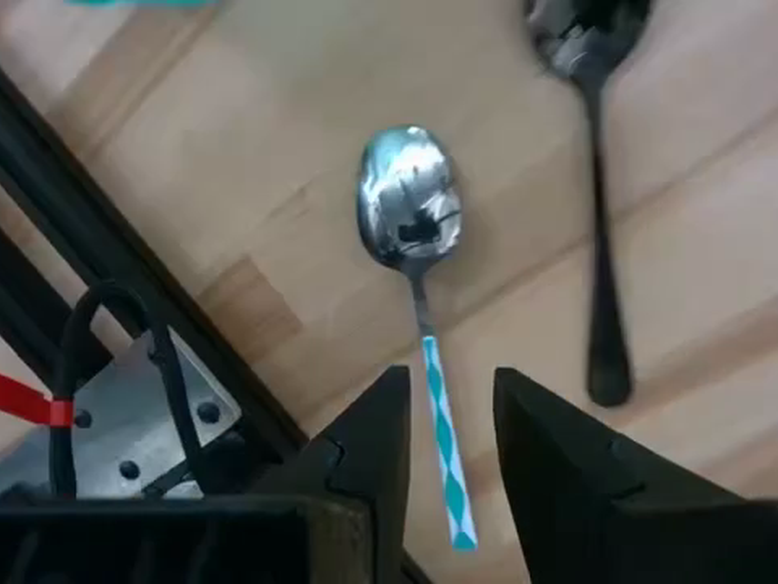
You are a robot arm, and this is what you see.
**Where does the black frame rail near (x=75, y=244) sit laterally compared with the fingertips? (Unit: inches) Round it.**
left 5

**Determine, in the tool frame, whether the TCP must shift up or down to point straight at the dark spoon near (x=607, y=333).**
down

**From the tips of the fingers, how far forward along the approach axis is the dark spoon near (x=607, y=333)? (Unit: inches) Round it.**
3

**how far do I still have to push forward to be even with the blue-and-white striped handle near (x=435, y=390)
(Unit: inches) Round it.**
3

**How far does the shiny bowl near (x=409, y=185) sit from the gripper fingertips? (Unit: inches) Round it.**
4

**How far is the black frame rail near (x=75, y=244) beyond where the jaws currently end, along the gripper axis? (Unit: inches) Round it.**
4

